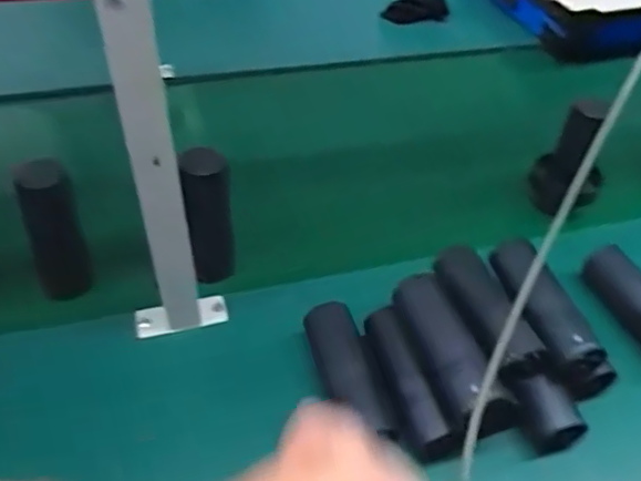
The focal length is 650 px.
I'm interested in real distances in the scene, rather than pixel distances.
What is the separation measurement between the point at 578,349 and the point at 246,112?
2.714 feet

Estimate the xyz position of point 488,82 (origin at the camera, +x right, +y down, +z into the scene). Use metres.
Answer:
(0.345, -0.323, 1.317)

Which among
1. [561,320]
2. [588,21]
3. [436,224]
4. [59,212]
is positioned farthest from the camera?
[588,21]

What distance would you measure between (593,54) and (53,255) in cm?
104.5

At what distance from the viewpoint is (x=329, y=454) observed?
0.27 meters

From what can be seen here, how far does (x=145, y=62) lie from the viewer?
1.564ft

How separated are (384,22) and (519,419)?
3.043 ft

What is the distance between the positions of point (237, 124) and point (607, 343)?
0.80m

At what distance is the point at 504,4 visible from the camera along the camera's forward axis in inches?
48.56

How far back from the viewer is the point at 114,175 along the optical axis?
913 mm

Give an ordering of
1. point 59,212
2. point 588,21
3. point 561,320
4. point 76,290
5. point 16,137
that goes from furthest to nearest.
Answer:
point 588,21 → point 16,137 → point 76,290 → point 59,212 → point 561,320

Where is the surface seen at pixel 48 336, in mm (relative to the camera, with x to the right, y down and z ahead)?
(-318, 112, 776)

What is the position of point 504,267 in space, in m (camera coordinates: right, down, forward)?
(0.212, 0.031, 0.741)

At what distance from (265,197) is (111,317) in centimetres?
25.8

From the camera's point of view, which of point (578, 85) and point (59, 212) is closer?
point (59, 212)

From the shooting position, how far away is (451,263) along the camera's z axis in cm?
70.4

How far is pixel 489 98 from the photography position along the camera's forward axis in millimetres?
1338

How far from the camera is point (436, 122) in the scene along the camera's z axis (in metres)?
1.39

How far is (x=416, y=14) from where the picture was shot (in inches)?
51.98

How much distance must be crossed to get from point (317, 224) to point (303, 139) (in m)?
0.48

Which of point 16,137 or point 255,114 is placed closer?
point 16,137

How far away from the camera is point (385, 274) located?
2.669ft

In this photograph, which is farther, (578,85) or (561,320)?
(578,85)
